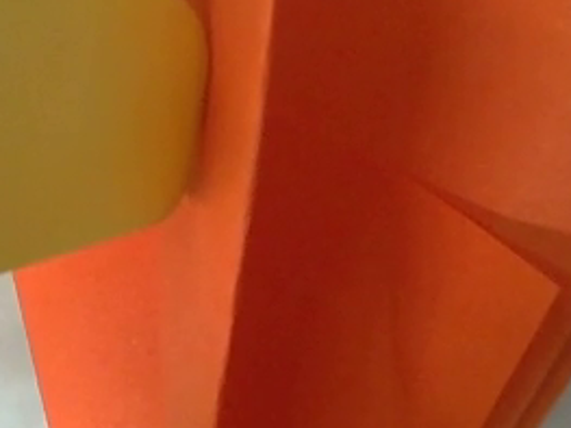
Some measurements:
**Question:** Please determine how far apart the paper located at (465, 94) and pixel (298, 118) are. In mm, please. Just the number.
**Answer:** 15

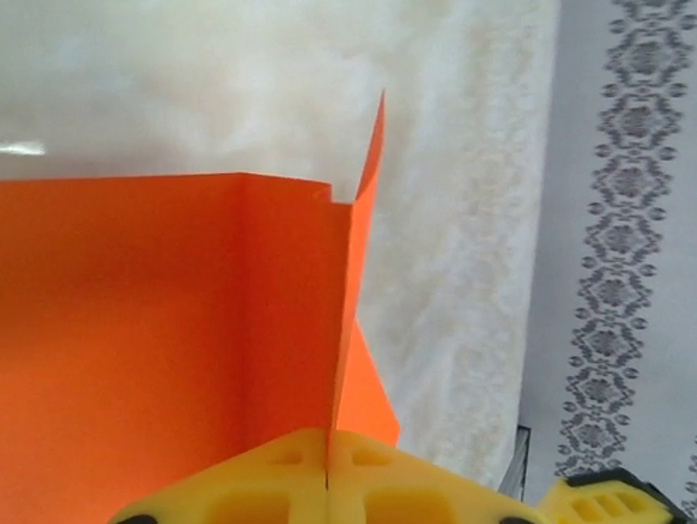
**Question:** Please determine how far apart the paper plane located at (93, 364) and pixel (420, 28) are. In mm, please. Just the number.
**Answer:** 194

